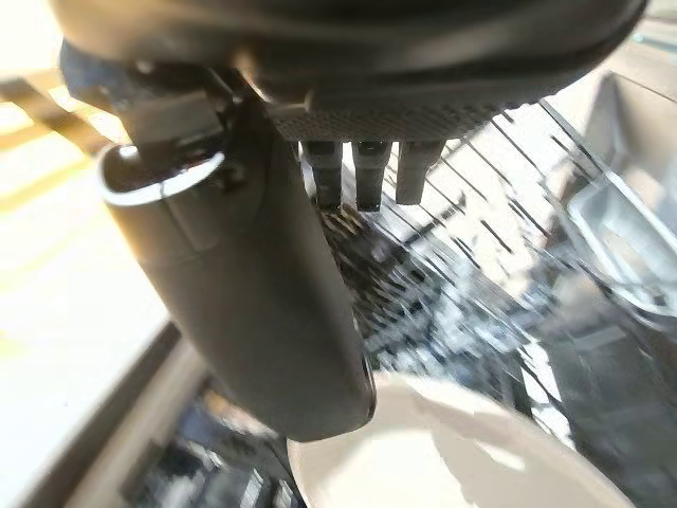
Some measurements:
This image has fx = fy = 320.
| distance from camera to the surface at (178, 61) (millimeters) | 47 |
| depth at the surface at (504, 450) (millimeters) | 161 |
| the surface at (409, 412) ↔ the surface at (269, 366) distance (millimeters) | 146 |
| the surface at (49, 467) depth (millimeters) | 145 |
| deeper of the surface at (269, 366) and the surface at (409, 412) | surface at (409, 412) |
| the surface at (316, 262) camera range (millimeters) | 70 |
